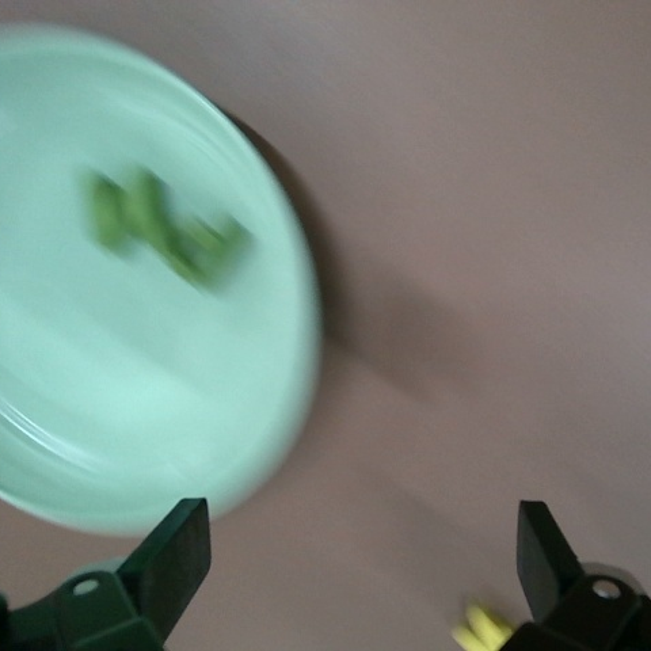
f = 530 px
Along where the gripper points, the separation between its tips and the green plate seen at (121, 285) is 2.8 in.
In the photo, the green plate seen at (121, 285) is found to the left of the gripper.
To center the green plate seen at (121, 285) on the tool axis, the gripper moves 4.3 in left and 3.0 in up.
